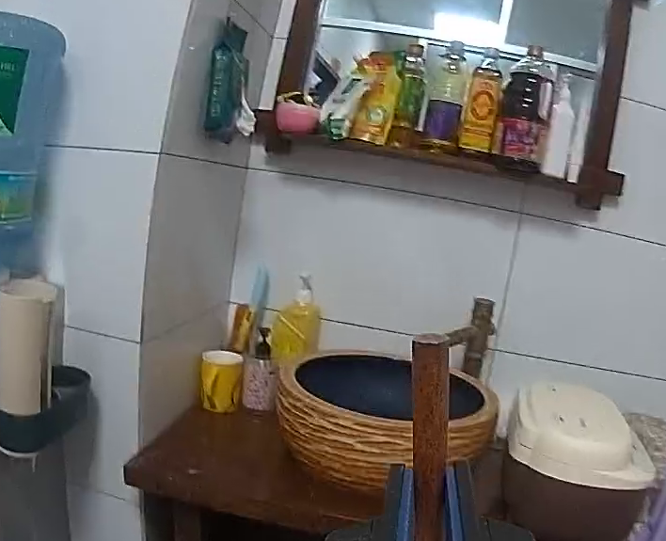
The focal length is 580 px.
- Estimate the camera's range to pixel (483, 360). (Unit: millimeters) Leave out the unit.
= 1193
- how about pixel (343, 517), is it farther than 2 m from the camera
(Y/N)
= N.
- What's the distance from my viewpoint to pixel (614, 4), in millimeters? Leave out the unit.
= 1034
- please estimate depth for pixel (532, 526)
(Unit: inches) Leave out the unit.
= 29.2
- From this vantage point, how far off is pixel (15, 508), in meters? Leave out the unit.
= 0.789
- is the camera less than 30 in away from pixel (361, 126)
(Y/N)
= N.
